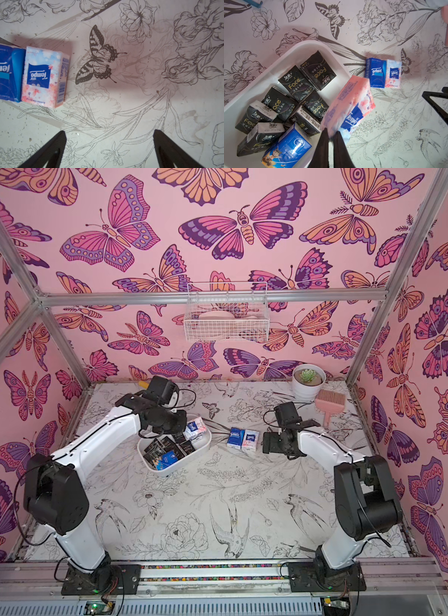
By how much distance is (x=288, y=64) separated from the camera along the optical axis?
212 millimetres

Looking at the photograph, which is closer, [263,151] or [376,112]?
[263,151]

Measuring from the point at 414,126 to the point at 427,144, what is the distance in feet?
0.308

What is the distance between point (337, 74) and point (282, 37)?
0.147 meters

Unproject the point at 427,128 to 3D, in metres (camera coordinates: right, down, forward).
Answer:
(0.326, 0.148, 0.356)

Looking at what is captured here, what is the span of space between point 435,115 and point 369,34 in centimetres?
37.4

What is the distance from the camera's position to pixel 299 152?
177mm

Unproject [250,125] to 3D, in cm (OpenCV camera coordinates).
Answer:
(-15.5, 7.1, 16.5)

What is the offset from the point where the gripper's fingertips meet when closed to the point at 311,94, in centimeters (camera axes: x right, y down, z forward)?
(-5.0, -2.9, 11.0)

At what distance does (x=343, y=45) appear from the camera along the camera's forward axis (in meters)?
0.251

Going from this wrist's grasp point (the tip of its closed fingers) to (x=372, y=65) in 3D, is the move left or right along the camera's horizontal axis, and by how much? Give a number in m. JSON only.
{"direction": "right", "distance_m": 0.096}

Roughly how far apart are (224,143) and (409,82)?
0.471 metres

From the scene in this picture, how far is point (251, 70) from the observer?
0.192 m

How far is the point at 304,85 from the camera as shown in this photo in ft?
0.656

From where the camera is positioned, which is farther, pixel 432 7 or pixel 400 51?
pixel 432 7

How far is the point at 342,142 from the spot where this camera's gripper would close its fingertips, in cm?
2.3

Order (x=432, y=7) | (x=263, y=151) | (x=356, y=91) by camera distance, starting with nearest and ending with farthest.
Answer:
(x=356, y=91) < (x=263, y=151) < (x=432, y=7)

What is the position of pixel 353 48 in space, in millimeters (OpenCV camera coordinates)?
(46, -91, 260)

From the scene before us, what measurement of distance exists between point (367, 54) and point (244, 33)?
11.65 inches

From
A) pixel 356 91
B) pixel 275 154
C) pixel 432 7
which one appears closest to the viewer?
pixel 356 91

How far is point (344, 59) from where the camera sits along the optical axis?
0.253m

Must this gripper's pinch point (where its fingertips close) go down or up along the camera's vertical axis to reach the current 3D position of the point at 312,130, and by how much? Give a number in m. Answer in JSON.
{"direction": "down", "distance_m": 0.039}

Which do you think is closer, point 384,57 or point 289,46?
point 289,46

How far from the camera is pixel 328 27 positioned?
0.779ft

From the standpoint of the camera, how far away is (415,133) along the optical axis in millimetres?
340

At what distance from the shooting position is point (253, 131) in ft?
0.499

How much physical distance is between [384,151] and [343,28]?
1.193 ft
